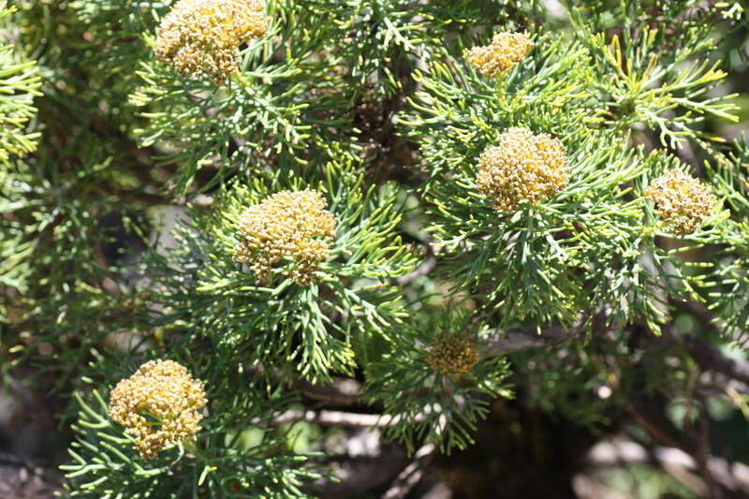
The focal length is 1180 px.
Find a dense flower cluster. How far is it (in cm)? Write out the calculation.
Pixel: (158, 405)
Edge pixels: (125, 430), (198, 381)
Size in the image = √((198 − 125)² + (430 − 381)²) = 88 px
Real size ≈ 4.6 cm
Depth = focal length × real size ÷ size in the image = 1180 × 4.6 ÷ 88 = 61.7 cm
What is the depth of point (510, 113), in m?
0.61
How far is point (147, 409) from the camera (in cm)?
62.1
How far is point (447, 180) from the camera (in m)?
0.63
